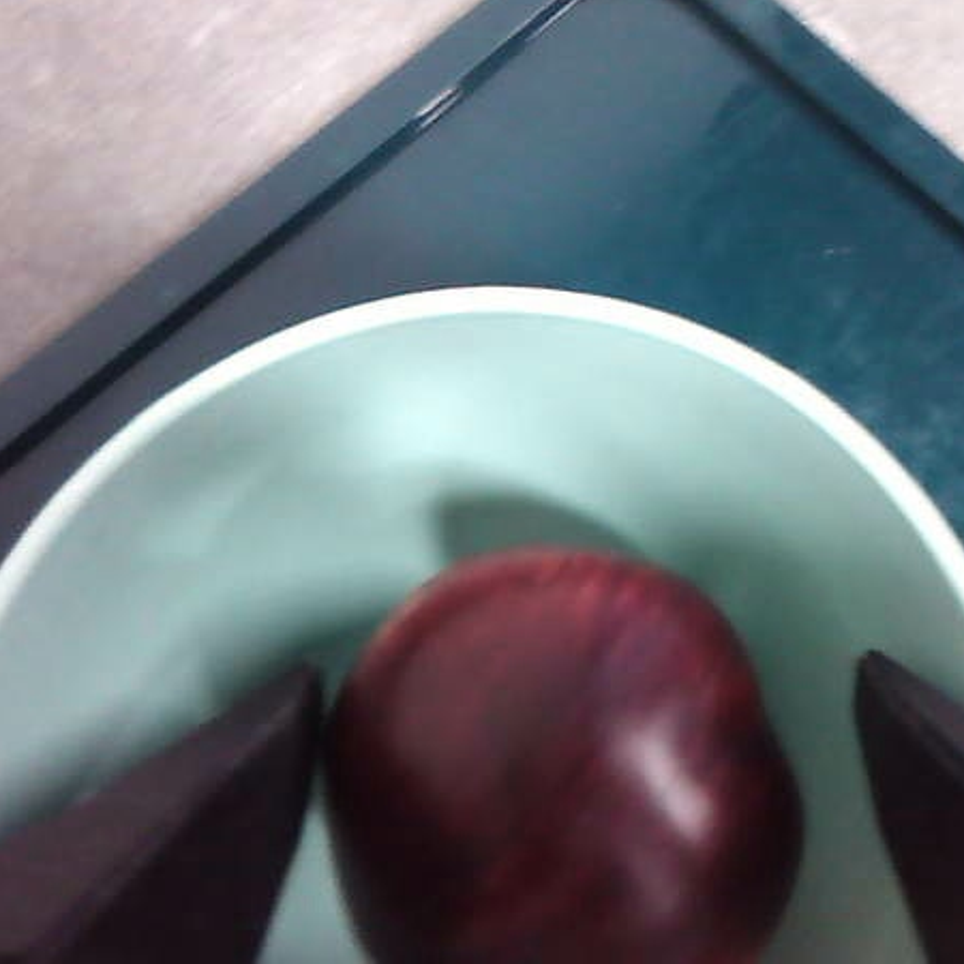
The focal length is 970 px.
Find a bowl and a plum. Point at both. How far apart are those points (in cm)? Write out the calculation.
Bowl: at (215, 517), depth: about 13.1 cm
Plum: at (566, 774), depth: about 10.1 cm
Difference across the image: about 5.4 cm
Depth difference = 13.1 - 10.1 = 3.0 cm
Total distance = sqrt(difference across the image^2 + depth difference^2) = sqrt(5.4^2 + 3.0^2) = 6.2 cm
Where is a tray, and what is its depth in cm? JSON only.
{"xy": [791, 174], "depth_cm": 19.9}
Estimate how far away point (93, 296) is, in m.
0.17
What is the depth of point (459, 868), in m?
0.10
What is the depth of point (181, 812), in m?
0.09
